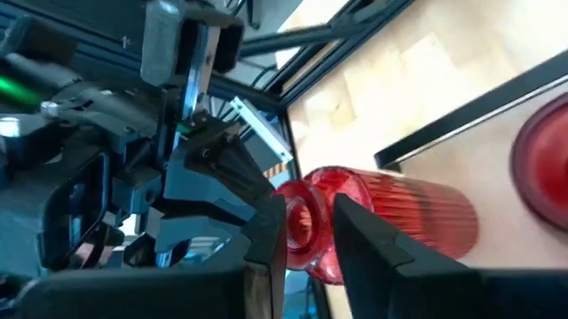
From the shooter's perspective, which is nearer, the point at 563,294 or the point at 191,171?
the point at 563,294

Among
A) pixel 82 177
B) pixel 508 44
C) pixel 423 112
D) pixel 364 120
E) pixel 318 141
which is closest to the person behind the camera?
pixel 82 177

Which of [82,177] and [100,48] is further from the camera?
[100,48]

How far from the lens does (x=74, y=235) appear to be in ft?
0.411

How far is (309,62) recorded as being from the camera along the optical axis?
20.05 inches

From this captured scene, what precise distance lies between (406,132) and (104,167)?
34.5 centimetres

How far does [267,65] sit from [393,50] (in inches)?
10.61

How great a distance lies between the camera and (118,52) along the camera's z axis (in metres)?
0.381

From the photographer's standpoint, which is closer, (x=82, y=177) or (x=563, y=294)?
(x=563, y=294)

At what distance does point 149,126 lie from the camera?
0.143 m

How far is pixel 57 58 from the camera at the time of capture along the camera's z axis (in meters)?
0.187

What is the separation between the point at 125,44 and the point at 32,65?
0.831 ft

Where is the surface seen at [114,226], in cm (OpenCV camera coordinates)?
(-9.2, 3.7, 15.5)

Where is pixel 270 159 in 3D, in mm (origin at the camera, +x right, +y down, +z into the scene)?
(-23, 1, 578)

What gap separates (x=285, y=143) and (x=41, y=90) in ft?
1.331

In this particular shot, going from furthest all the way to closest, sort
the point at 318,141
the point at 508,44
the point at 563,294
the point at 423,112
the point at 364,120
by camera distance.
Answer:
the point at 318,141 > the point at 364,120 > the point at 423,112 > the point at 508,44 > the point at 563,294

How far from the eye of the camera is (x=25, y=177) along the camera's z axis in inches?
3.95

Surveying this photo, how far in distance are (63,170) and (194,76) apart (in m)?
0.067

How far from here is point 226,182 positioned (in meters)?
0.141

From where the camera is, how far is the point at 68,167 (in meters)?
0.112

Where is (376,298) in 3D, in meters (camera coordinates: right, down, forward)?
(0.023, 0.034, 0.070)

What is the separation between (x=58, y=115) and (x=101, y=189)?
0.037 metres

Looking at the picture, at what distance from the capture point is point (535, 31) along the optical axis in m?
0.282
